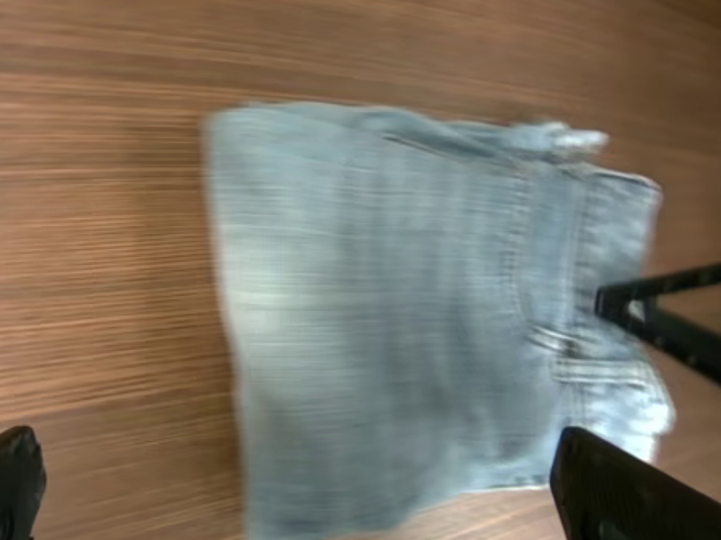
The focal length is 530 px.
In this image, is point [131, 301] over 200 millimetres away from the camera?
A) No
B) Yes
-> B
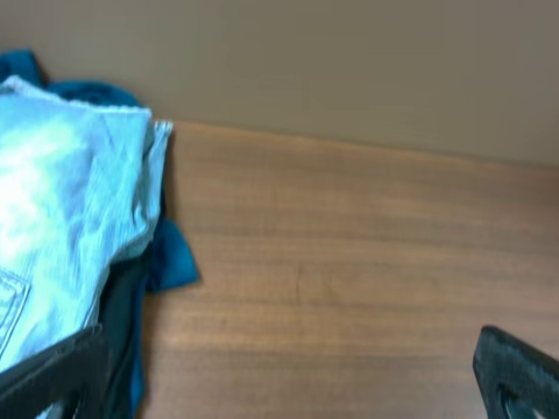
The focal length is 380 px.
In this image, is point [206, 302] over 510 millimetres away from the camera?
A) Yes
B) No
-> B
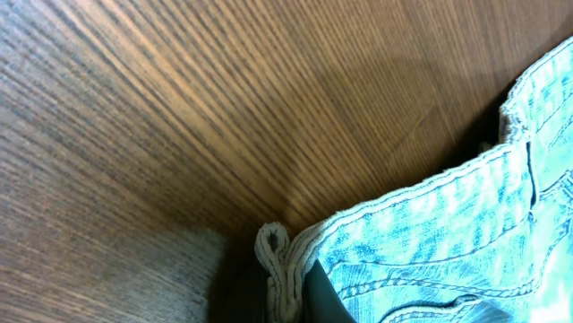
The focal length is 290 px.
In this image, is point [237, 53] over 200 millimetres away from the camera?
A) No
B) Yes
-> A
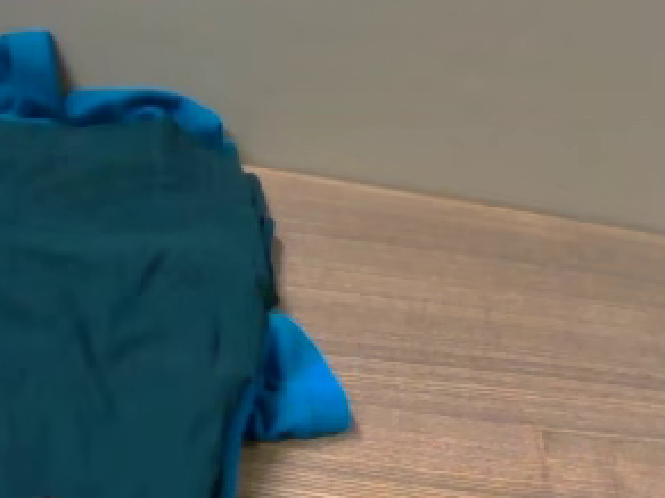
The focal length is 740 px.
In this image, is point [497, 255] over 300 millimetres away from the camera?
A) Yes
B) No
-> A
